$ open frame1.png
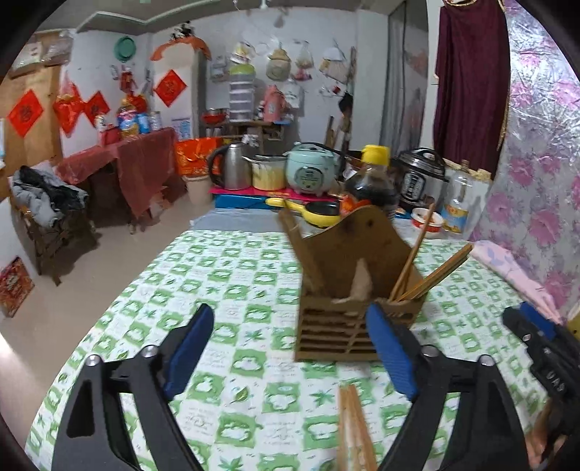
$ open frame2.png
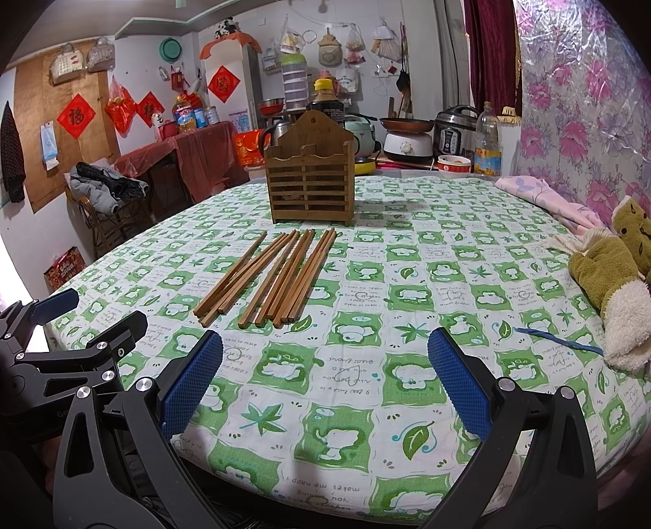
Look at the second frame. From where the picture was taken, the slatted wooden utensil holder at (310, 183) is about 394 millimeters away.
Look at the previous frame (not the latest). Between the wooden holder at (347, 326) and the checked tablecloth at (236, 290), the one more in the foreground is the wooden holder.
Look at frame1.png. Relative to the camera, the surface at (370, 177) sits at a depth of 251 millimeters.
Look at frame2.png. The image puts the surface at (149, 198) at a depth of 1873 millimeters.
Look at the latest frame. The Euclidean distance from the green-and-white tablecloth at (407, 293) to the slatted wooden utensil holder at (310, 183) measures 244 millimeters.
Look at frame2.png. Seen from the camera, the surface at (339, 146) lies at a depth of 407 millimeters.
